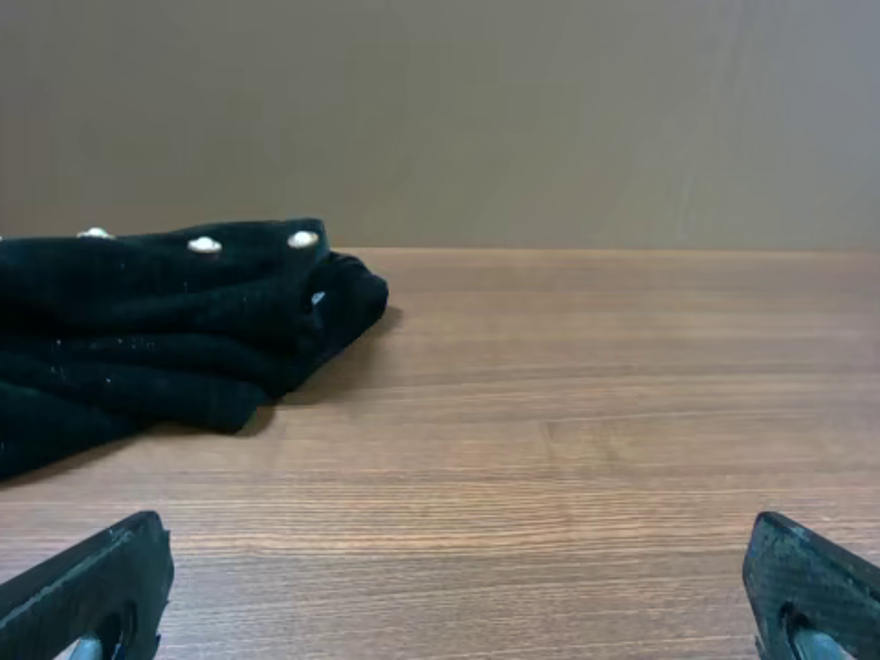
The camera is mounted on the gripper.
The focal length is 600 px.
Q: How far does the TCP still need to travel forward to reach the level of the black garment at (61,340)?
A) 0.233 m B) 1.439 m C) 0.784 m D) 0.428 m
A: A
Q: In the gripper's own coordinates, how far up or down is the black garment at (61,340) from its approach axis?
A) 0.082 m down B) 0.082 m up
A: A
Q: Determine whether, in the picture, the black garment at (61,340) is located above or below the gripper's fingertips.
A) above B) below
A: A
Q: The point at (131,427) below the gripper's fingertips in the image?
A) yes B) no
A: B
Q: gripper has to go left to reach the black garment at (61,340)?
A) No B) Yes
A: B
